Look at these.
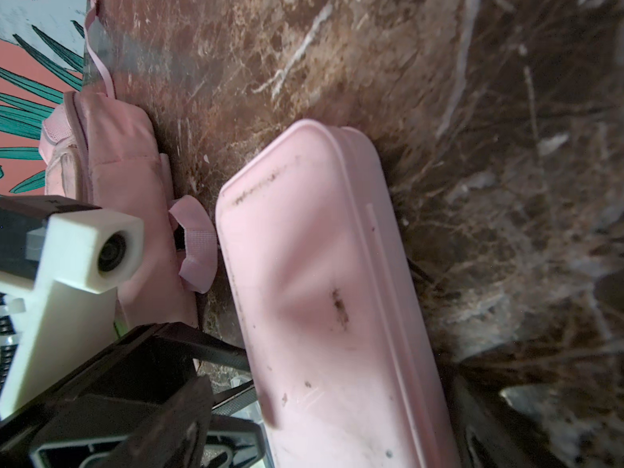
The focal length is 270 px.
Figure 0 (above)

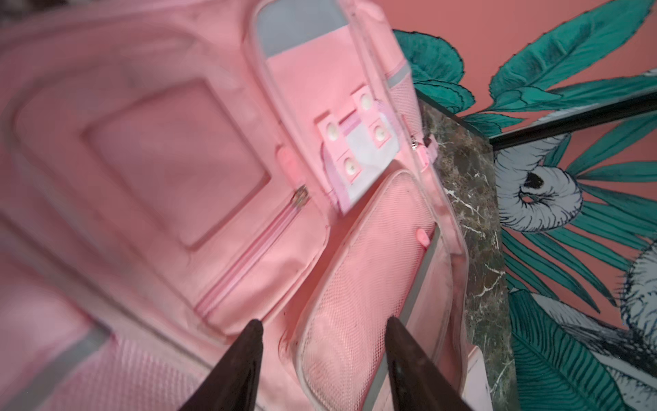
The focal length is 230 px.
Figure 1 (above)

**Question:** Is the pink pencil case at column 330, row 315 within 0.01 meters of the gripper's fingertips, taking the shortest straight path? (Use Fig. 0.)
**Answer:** No.

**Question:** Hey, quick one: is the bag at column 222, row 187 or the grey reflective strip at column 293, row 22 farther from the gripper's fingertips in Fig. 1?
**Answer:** grey reflective strip

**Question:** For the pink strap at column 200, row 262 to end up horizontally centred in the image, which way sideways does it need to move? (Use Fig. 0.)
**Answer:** right

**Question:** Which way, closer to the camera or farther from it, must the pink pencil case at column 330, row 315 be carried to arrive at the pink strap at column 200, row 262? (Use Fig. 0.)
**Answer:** farther

